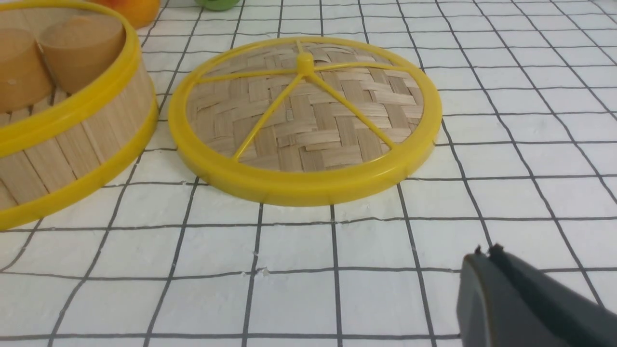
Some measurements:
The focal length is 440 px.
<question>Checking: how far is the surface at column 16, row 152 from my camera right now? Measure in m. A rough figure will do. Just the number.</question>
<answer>0.27</answer>
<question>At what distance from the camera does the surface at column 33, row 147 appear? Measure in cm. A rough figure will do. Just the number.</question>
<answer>27</answer>
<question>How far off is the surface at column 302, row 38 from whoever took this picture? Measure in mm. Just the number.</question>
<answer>445</answer>
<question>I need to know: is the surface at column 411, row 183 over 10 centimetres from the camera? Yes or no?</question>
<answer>yes</answer>
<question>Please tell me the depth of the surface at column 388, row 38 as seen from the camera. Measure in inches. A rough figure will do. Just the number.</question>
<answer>19</answer>
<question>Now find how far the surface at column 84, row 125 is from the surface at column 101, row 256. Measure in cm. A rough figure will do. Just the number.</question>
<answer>9</answer>
